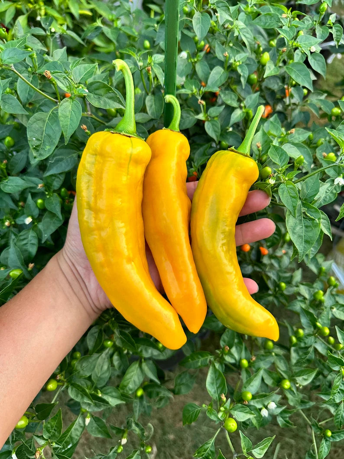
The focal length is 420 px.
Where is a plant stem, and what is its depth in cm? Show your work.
Pixel: (130, 101)
Opposite edges: (123, 60), (129, 135)
Apparent size = sqrt((129 - 123)^2 + (135 - 60)^2) = 75 px
Actual size: about 6.1 cm
Distance from the camera = focal length * actual size / apparent size = 420 * 6.1 / 75 = 34.2 cm
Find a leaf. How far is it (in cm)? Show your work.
Pixel: (302, 231)
Opposite edges: (297, 203), (307, 252)
Apparent size = sqrt((307 - 297)^2 + (252 - 203)^2) = 50 px
Actual size: about 3.9 cm
Distance from the camera = focal length * actual size / apparent size = 420 * 3.9 / 50 = 32.8 cm
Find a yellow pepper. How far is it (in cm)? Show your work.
Pixel: (122, 225)
Opposite edges: (115, 62), (142, 330)
Apparent size = sqrt((142 - 115)^2 + (330 - 62)^2) = 269 px
Actual size: about 22.2 cm
Distance from the camera = focal length * actual size / apparent size = 420 * 22.2 / 269 = 34.7 cm
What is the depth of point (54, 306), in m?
0.412
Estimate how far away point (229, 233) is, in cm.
37.2
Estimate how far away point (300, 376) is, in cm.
39.4
